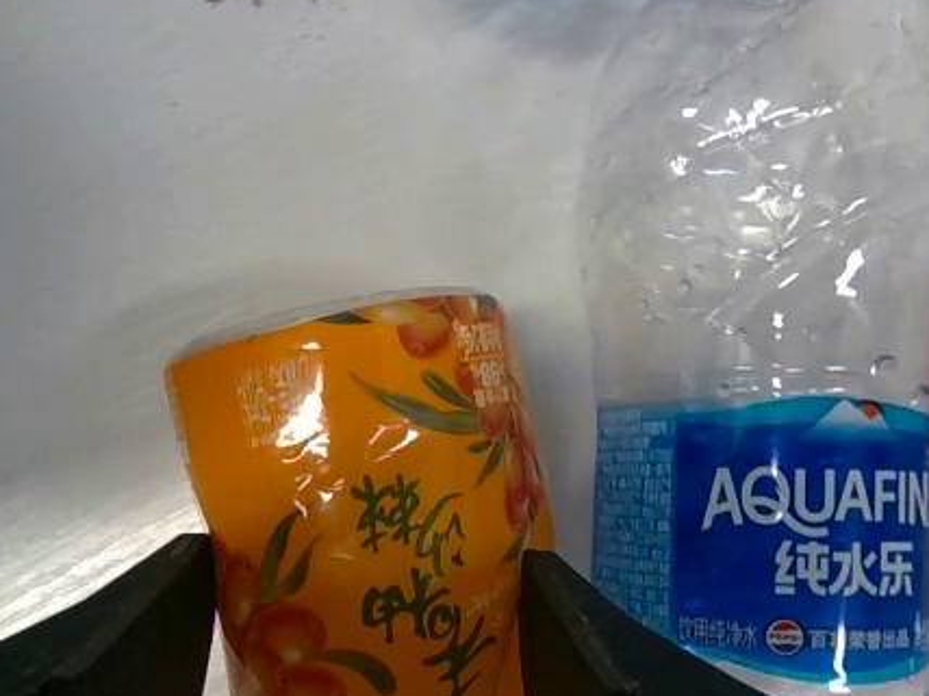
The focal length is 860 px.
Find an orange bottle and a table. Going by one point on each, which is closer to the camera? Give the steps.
Orange bottle: pixel (359, 465), depth ≈ 12.6 cm
Table: pixel (31, 272), depth ≈ 18.9 cm
Compare the depths: 12.6 < 18.9
Answer: orange bottle
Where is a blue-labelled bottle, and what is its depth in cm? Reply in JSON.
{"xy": [791, 378], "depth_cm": 12.8}
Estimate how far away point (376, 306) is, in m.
0.127
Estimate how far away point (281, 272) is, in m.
0.187
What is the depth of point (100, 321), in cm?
18.9
